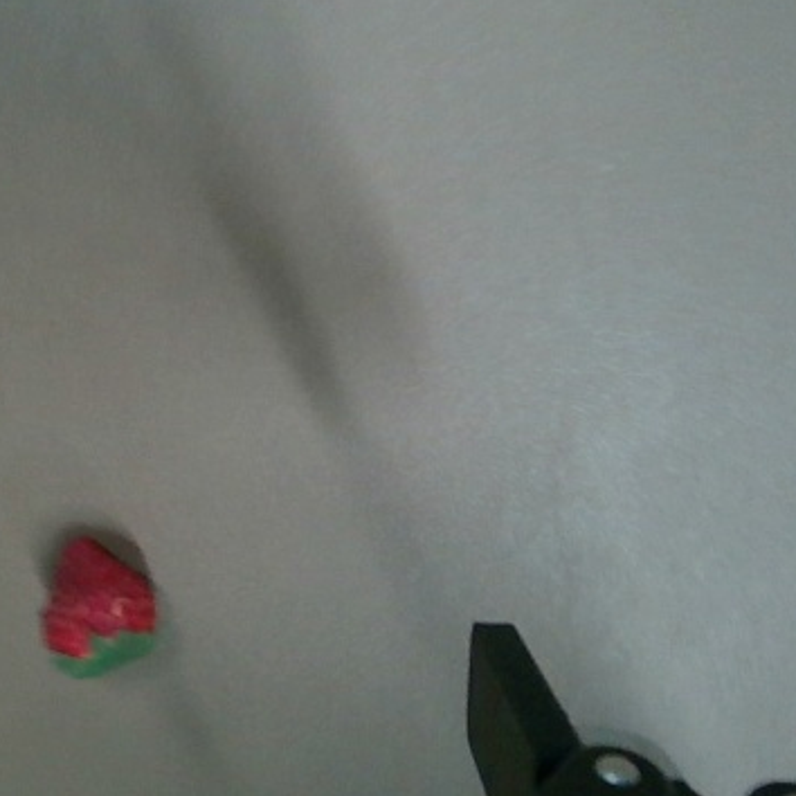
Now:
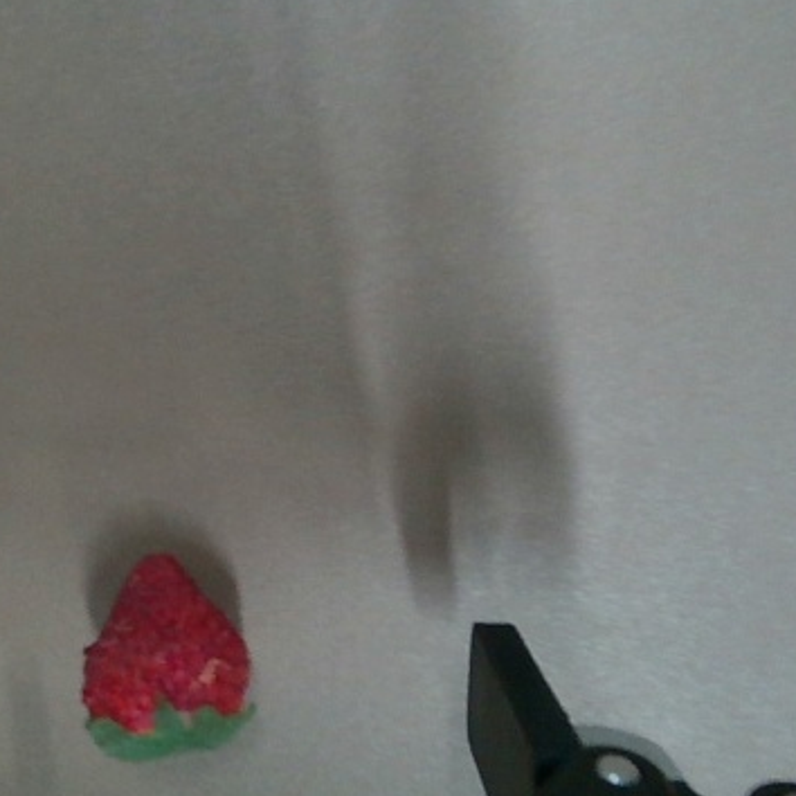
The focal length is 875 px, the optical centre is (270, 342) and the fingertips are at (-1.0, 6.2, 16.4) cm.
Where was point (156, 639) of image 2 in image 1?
[78, 596]
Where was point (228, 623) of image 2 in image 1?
[131, 571]
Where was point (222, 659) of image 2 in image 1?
[125, 596]
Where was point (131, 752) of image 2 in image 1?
[83, 668]
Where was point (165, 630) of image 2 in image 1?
[84, 588]
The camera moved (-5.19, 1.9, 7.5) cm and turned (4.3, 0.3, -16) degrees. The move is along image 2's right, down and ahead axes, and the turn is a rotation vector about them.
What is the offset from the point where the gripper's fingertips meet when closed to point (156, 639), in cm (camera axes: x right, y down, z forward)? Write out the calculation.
Same point in image 1: (78, 596)
Lens distortion: small
Without the rotation = (78, 596) rotated by (-4.3, -0.3, 16) degrees = (-4, 603)
Disparity in x = -4 − 156 = -160 px
Pixels from centre = -4 − 270 = -274 px
Depth = (focal length × move right − pixels from centre × move ahead) ÷ disparity = (875 × (-5.19) − (-274) × 7.5) ÷ (-160) = (-4541.25 − (-2055)) ÷ (-160) = -2486.25 ÷ (-160) = 15.5 cm
Right of the camera = (x − centre x) × depth ÷ focal length = (156 − 270) × 15.5 ÷ 875 = -2.0 cm
Down from the camera = (y − centre y) × depth ÷ focal length = (639 − 342) × 15.5 ÷ 875 = 5.3 cm
Offset = (right, down, depth) − fingertips = (-2.0, 5.3, 15.5) − (-1.0, 6.2, 16.4) = (-1.0, -0.9, -0.9) cm
Between the fingers? maybe
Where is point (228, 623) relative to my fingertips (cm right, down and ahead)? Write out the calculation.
Same point in image 1: (131, 571)
Lens distortion: small
Without the rotation = (131, 571) rotated by (-4.3, -0.3, 16) degrees = (55, 593)
Disparity in x = 55 − 228 = -173 px
Pixels from centre = 55 − 270 = -215 px
Depth = (focal length × move right − pixels from centre × move ahead) ÷ disparity = (875 × (-5.19) − (-215) × 7.5) ÷ (-173) = (-4541.25 − (-1612.5)) ÷ (-173) = -2928.75 ÷ (-173) = 16.9 cm
Right of the camera = (x − centre x) × depth ÷ focal length = (228 − 270) × 16.9 ÷ 875 = -0.8 cm
Down from the camera = (y − centre y) × depth ÷ focal length = (623 − 342) × 16.9 ÷ 875 = 5.4 cm
Offset = (right, down, depth) − fingertips = (-0.8, 5.4, 16.9) − (-1.0, 6.2, 16.4) = (0.2, -0.8, 0.5) cm
Between the fingers? maybe
